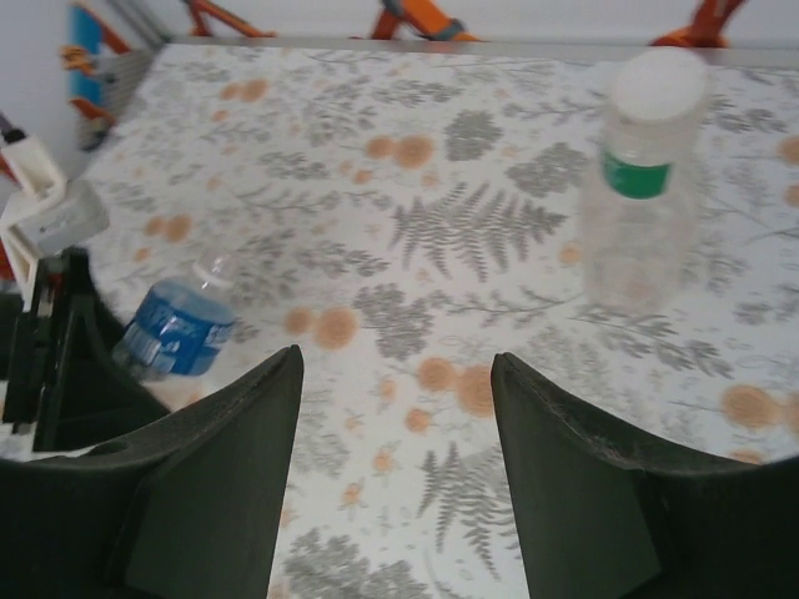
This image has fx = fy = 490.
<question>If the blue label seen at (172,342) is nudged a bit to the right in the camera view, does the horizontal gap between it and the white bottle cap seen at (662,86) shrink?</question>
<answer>yes</answer>
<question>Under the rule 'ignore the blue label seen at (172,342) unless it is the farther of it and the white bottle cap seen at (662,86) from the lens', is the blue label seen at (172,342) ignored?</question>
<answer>no</answer>
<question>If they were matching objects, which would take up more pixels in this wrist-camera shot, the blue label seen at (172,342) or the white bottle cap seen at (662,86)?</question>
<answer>the white bottle cap</answer>
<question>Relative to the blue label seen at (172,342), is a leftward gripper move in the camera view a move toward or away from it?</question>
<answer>toward</answer>
